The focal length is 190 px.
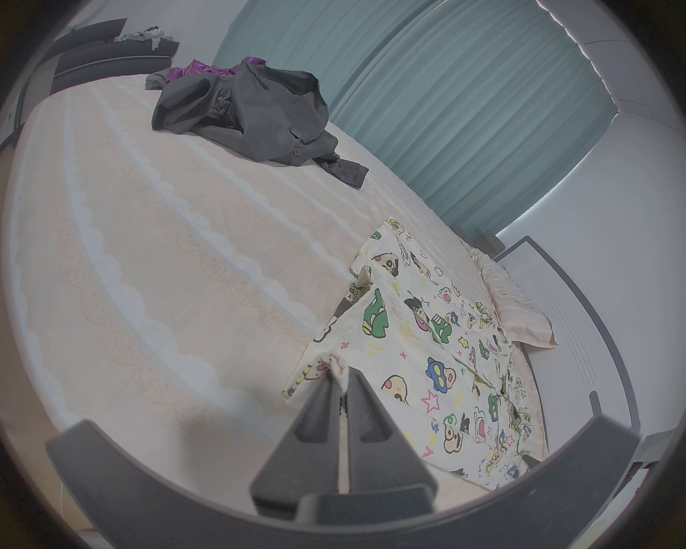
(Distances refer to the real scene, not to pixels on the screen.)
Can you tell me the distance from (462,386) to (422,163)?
1.55 metres

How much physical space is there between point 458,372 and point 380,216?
31.1 cm

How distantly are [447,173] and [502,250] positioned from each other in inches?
30.54

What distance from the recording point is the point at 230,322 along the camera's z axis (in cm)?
10.3

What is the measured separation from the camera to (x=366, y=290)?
187 mm

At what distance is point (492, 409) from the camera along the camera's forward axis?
0.697ft

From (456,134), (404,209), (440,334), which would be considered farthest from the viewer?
(456,134)

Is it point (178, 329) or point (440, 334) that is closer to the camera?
point (178, 329)

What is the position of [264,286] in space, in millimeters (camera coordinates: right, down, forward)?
(-58, 9, 132)

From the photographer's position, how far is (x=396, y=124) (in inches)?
44.47

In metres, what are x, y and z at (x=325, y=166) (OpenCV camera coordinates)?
(-0.035, -0.225, 0.351)

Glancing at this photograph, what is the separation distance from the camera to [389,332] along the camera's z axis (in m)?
0.18

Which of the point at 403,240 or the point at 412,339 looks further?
the point at 403,240

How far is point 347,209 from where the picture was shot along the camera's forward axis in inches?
11.56

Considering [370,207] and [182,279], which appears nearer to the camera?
[182,279]

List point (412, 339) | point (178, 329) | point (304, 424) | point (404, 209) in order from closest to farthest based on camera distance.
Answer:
point (304, 424), point (178, 329), point (412, 339), point (404, 209)

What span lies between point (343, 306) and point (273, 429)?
11.1cm

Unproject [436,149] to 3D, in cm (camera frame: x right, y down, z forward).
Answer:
(72.7, -96.8, 116.7)

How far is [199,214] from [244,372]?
13.2 centimetres

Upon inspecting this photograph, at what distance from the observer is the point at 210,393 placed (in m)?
0.07

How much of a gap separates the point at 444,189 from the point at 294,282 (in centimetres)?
164.2

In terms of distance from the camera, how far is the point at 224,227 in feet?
0.45

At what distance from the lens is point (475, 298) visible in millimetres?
511
